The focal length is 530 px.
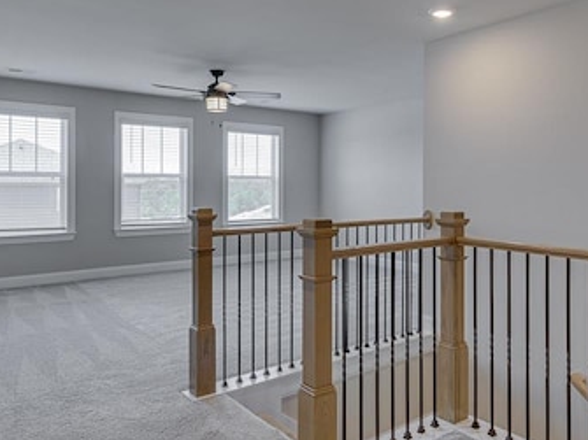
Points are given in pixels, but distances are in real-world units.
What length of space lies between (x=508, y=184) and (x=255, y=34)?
2.38 meters

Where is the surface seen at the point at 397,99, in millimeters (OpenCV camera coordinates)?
(1480, -1713, 7345)

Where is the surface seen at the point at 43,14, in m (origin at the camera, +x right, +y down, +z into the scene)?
(-1.81, -1.50, 4.03)

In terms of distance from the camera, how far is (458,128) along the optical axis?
13.9ft

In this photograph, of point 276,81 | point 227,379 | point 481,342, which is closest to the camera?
point 227,379

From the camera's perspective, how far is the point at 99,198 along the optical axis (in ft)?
23.3

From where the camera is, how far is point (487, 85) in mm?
3995

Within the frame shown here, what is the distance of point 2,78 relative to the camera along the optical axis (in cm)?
640

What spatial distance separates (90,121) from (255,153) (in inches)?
96.3

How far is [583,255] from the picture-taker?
2.10m

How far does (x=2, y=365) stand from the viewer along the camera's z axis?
393cm

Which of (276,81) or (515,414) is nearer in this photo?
(515,414)

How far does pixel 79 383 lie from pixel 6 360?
2.70 feet

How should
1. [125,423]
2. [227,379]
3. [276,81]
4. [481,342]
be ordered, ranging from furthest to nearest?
[276,81] → [481,342] → [227,379] → [125,423]

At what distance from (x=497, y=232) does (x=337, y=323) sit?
1.67m

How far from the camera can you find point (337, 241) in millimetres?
7243

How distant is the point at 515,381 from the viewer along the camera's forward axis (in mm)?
3903

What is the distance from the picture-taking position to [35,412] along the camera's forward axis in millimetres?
3130

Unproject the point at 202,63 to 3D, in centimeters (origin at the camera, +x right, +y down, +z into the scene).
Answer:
(-91, -161, 553)

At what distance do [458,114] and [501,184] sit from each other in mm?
707

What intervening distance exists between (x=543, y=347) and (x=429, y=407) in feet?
3.75

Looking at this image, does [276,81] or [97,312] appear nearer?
[97,312]

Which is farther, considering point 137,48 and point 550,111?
point 137,48
